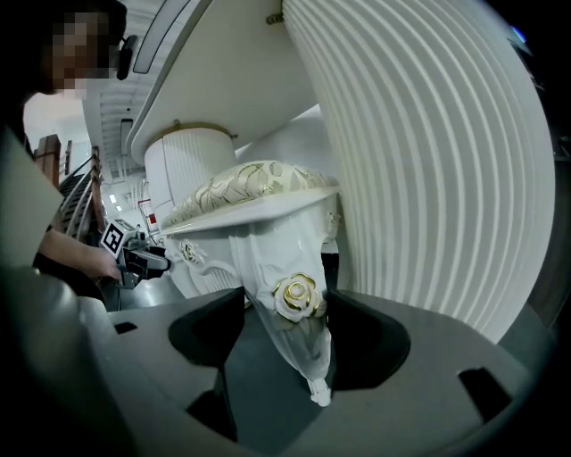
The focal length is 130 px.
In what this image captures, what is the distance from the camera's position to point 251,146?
622 millimetres

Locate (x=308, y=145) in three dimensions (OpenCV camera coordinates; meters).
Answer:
(0.095, -0.345, 0.523)

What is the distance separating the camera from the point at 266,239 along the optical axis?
94mm

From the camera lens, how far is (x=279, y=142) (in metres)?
0.564

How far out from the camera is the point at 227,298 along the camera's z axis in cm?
6.9

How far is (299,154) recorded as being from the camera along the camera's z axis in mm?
545

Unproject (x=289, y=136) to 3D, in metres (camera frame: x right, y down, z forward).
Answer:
(0.016, -0.408, 0.542)

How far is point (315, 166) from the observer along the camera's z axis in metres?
0.531

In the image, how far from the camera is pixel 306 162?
540mm

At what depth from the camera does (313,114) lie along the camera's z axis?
1.573 feet

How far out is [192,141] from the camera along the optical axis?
0.849ft
